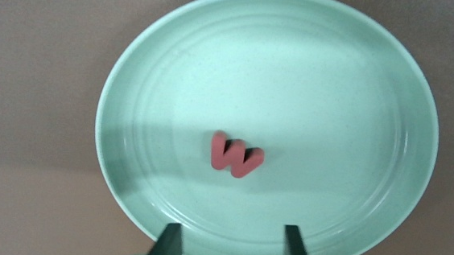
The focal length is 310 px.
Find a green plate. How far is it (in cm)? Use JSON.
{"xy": [286, 70], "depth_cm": 18.0}
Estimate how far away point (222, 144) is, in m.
0.198
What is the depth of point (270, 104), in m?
0.191
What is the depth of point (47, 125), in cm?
21.0
